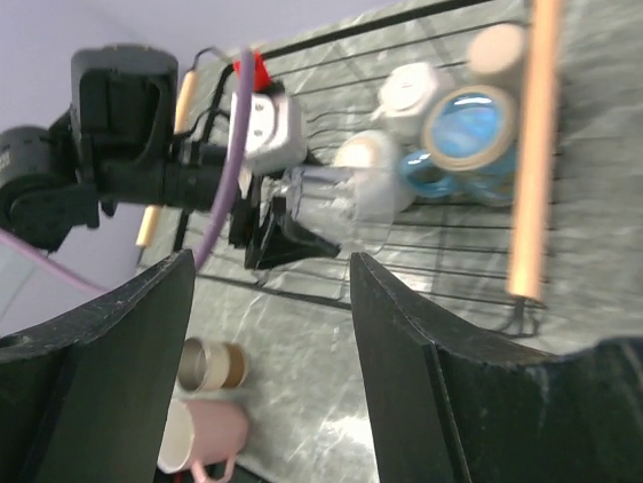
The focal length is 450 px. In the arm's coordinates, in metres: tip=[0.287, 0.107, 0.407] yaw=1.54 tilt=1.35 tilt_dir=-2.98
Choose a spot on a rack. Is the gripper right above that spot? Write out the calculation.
Rack: at (449, 247)
Where the gripper would land: (552, 351)
Gap right in the image ≈ -0.084 m
Gap up in the image ≈ 0.119 m
Image right, in the arm's axes = (cos(yaw), sin(yaw)) = (cos(1.54), sin(1.54)) = (0.031, 1.000)
Image up, in the arm's axes = (-sin(yaw), cos(yaw)) = (-1.000, 0.031)
Move = gap right · image right + gap up · image up = -0.084 · (0.031, 1.000) + 0.119 · (-1.000, 0.031) = (-0.122, -0.080) m
Goal = tip + move = (0.287, 0.107) + (-0.122, -0.080) = (0.165, 0.027) m
Distance to move = √((-0.122)² + (-0.080)²) = 0.146 m
Lined up (within 0.02 m)? 0.146 ≥ 0.02, so no
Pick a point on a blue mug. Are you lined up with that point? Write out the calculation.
Blue mug: at (468, 131)
Where the gripper would land: (552, 351)
Gap right in the image ≈ -0.001 m
Gap up in the image ≈ 0.177 m
Image right, in the arm's axes = (cos(yaw), sin(yaw)) = (cos(1.54), sin(1.54)) = (0.031, 1.000)
Image up, in the arm's axes = (-sin(yaw), cos(yaw)) = (-1.000, 0.031)
Move = gap right · image right + gap up · image up = -0.001 · (0.031, 1.000) + 0.177 · (-1.000, 0.031) = (-0.177, 0.004) m
Goal = tip + move = (0.287, 0.107) + (-0.177, 0.004) = (0.110, 0.111) m
Distance to move = √((-0.177)² + 0.004²) = 0.177 m
Lined up (within 0.02 m)? 0.177 ≥ 0.02, so no
